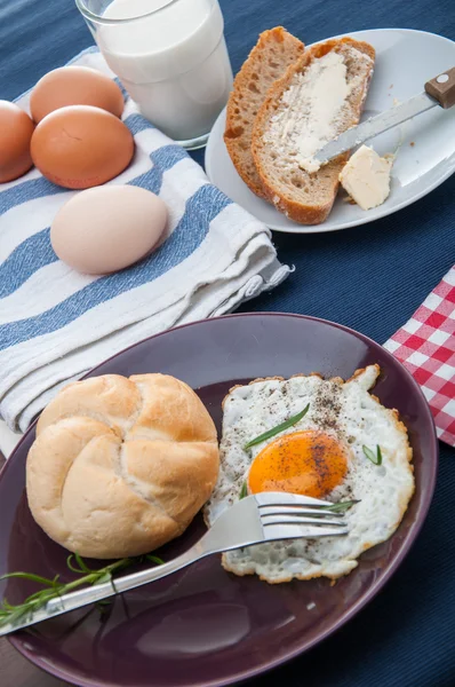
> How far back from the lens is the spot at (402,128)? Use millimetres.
696
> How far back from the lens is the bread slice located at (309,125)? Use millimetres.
709
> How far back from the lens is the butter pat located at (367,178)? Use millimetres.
658
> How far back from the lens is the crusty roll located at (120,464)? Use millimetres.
519
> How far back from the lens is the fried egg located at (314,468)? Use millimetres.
521
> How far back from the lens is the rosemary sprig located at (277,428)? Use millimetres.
541
